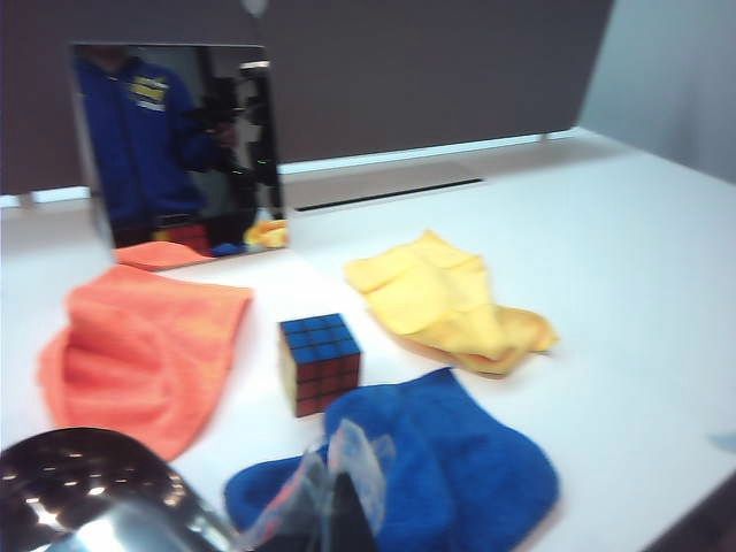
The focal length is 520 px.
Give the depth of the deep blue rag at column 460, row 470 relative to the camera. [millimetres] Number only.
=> 390
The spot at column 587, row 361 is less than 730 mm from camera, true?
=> Yep.
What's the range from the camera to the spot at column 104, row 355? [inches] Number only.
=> 17.0
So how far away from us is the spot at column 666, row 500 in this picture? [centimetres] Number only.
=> 39.8
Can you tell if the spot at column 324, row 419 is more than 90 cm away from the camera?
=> Nope.
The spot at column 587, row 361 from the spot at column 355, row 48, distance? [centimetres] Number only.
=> 57.6
